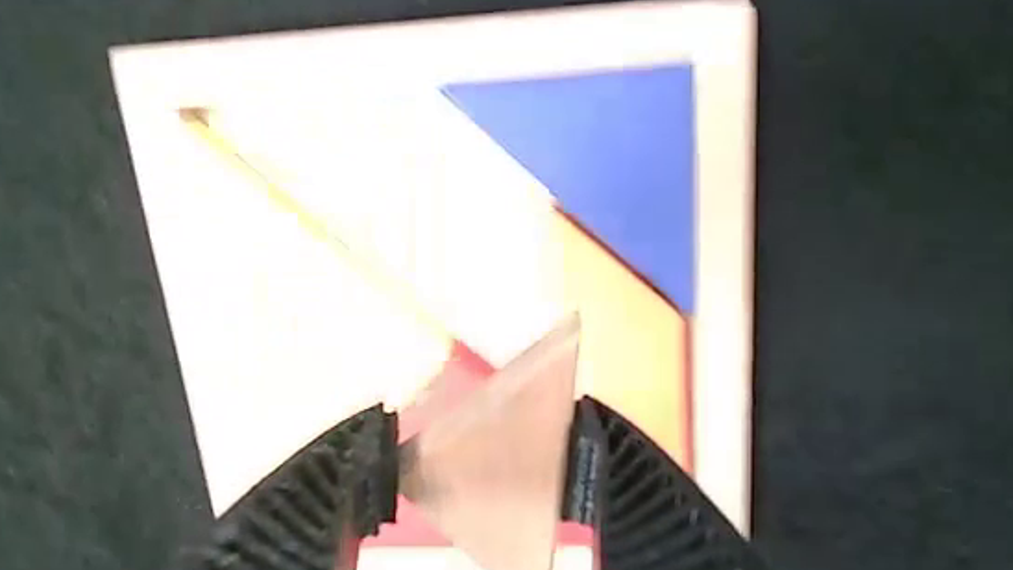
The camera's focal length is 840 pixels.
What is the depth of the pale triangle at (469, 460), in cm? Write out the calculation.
True size ≈ 2.6 cm
Edge pixels: (402, 453), (564, 472)
Size in the image = √((564 - 402)² + (472 - 453)²) = 163 px
Distance = focal length × true size / size in the image = 840 × 2.6 / 163 = 13.4 cm
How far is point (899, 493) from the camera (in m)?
0.19
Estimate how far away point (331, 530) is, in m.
0.10
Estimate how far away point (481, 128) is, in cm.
16.8
